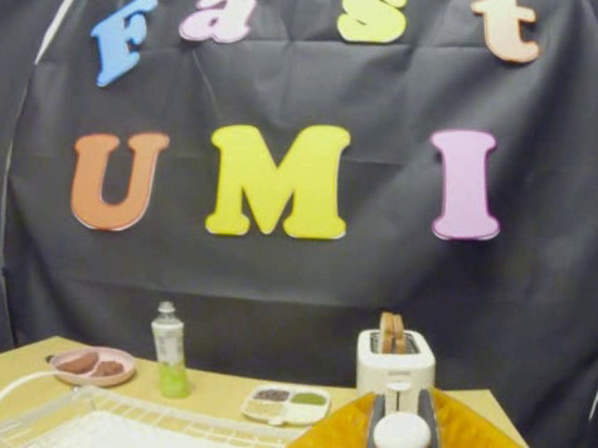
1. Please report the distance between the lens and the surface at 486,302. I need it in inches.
36.0
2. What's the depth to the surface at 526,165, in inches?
36.2
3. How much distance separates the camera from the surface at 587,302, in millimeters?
832
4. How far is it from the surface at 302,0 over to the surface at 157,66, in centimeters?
47.4
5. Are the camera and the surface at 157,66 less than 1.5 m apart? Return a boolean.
True
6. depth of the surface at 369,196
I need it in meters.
0.971
